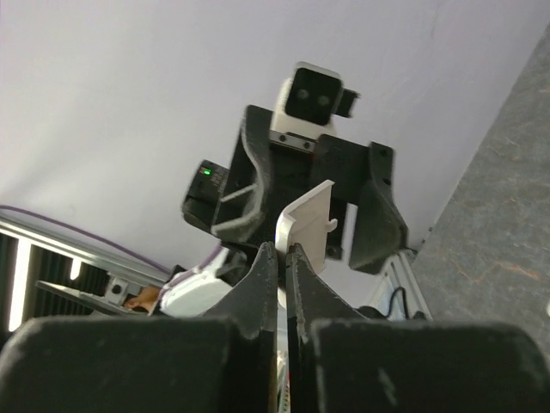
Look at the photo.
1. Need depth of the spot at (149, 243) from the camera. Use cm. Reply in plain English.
From the viewpoint of this photo, the spot at (149, 243) is 88.5 centimetres away.
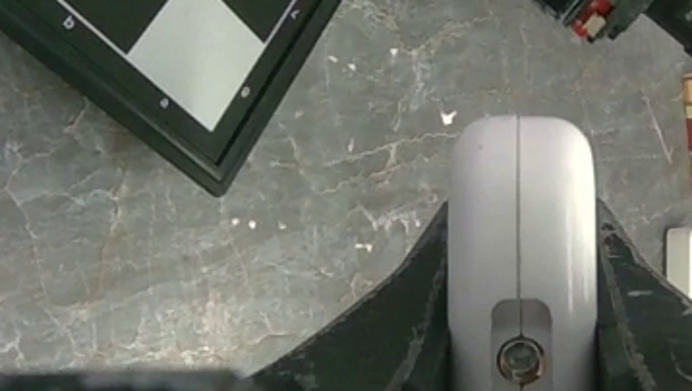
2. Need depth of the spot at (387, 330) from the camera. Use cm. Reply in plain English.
From the viewpoint of this photo, the spot at (387, 330) is 9.1 centimetres away.
